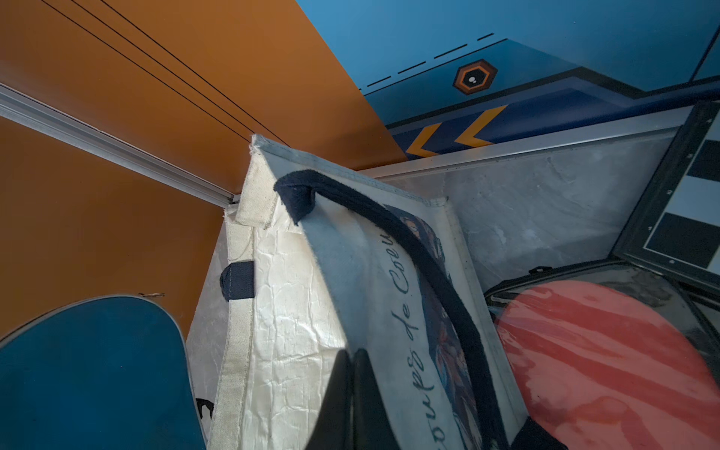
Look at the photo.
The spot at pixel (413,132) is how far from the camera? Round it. The depth is 41 centimetres.
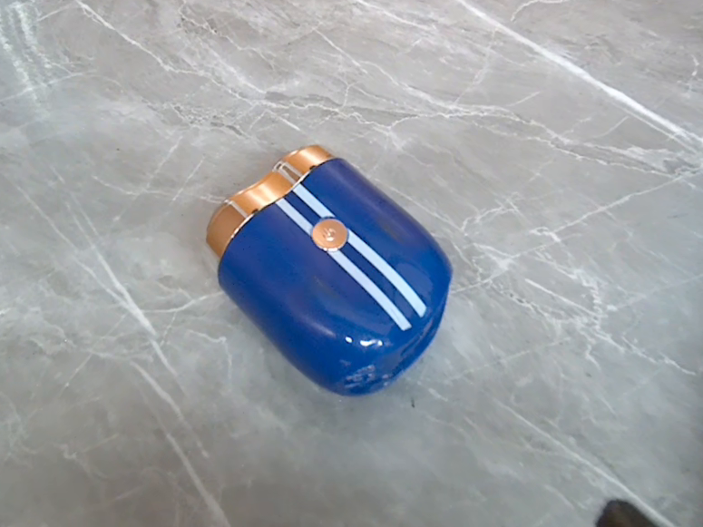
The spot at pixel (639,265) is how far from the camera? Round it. The depth is 21 centimetres.
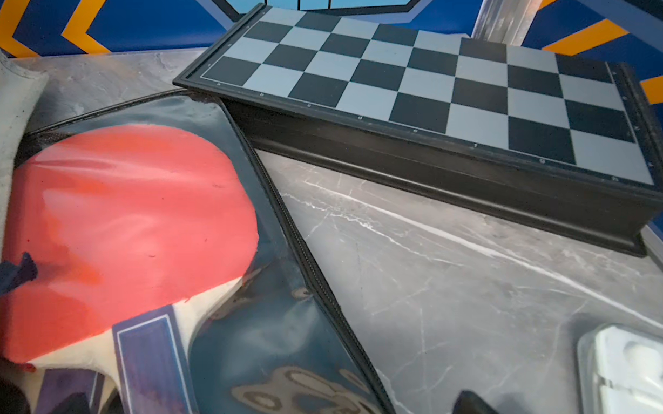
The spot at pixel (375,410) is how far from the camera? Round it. The depth is 15 centimetres.
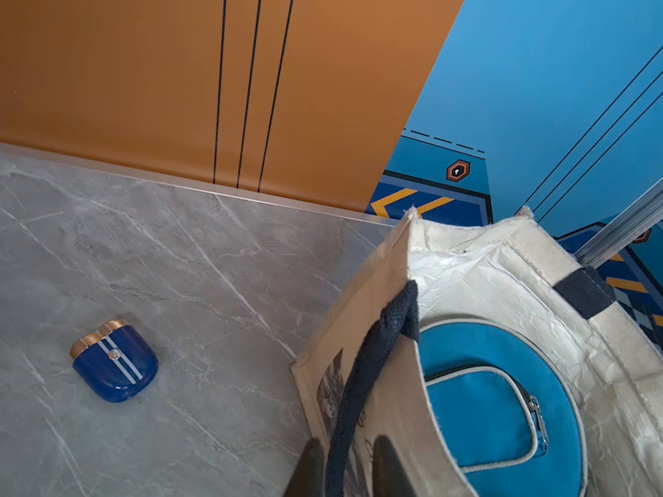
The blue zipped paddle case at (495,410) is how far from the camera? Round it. The depth is 29 centimetres.
